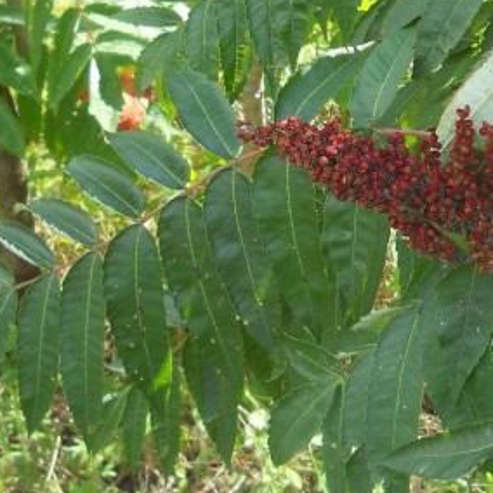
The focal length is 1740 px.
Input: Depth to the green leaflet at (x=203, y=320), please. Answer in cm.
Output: 72.0cm
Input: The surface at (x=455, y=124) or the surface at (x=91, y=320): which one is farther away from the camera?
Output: the surface at (x=91, y=320)
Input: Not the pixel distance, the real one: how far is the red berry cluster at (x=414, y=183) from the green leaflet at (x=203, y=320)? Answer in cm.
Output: 12.9cm
